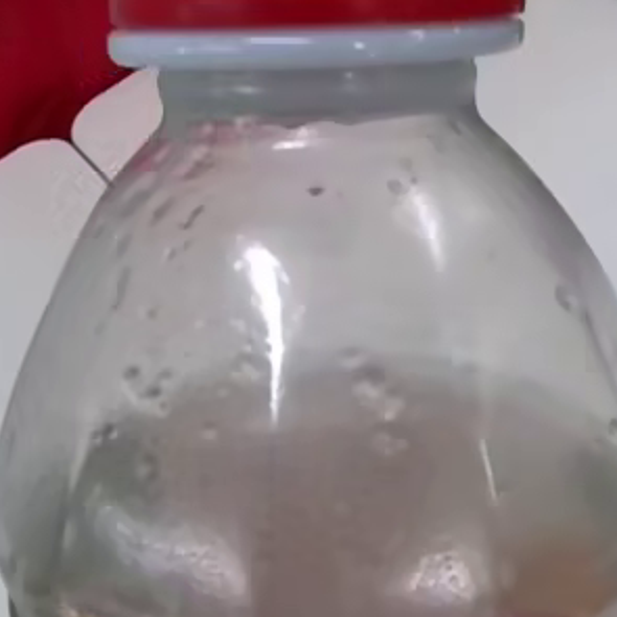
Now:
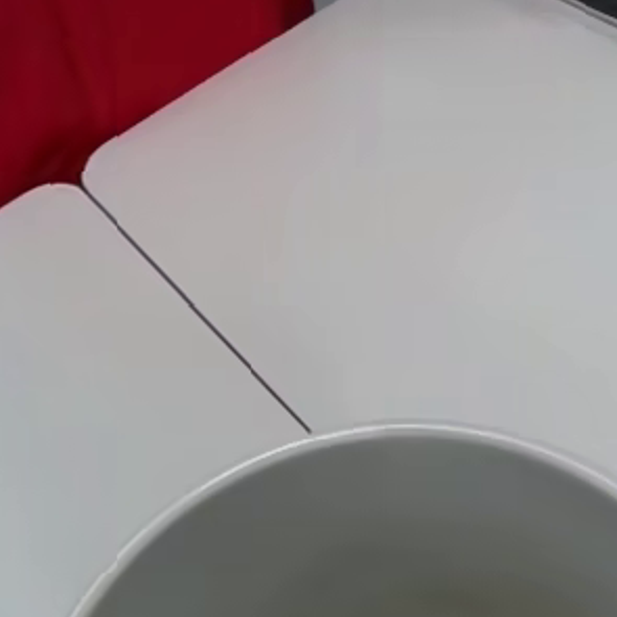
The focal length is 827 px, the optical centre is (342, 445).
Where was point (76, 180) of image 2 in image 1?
[65, 137]
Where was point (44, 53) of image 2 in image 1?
[29, 7]
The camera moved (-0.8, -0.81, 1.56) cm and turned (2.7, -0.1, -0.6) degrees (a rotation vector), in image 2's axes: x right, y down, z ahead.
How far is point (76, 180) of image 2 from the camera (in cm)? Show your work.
Same point in image 1: (65, 137)
Lens distortion: small
Without the rotation = (65, 137) rotated by (-2.7, 0.1, 0.6) degrees = (74, 178)
Shift in x = 74 - 76 = -2 px, too small to triangulate
Depth by eye ≈ 75.1 cm
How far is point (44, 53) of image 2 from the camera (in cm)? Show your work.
Same point in image 1: (29, 7)
Lens distortion: too large to triangulate
Depth by eye ≈ 65.9 cm
